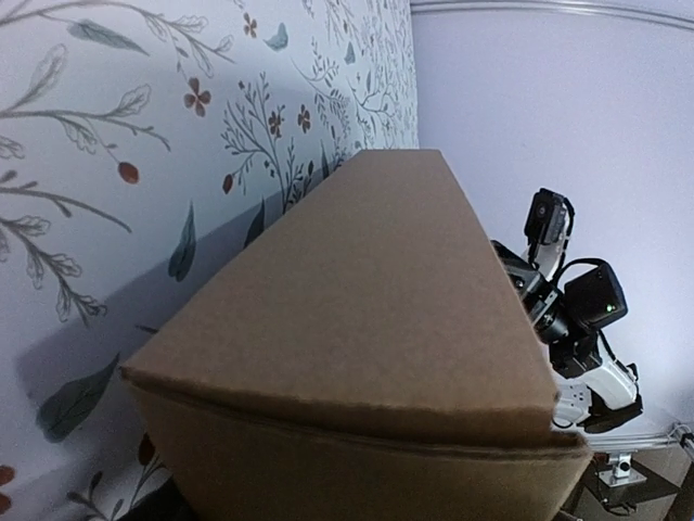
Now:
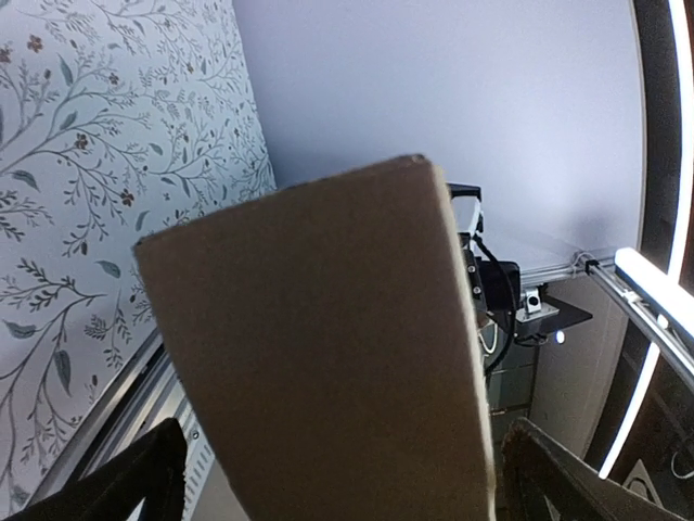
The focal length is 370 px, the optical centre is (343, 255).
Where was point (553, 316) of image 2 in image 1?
[640, 484]
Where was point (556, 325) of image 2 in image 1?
[644, 495]
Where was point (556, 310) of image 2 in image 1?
[644, 479]
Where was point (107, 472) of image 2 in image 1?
on the gripper
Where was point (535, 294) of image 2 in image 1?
[627, 460]
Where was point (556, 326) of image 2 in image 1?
[644, 496]
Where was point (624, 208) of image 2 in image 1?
out of view
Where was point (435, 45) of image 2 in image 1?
[597, 201]
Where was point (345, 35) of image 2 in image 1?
[516, 174]
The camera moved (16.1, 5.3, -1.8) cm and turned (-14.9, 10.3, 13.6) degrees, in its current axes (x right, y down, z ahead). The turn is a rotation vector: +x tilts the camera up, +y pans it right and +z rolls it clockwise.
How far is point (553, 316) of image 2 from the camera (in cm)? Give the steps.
In image 1: (640, 484)
Lens distortion: too large to triangulate
Depth by eye ≈ 84.1 cm
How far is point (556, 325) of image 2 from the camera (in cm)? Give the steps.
In image 1: (644, 495)
Lens distortion: too large to triangulate
Depth by eye ≈ 79.6 cm
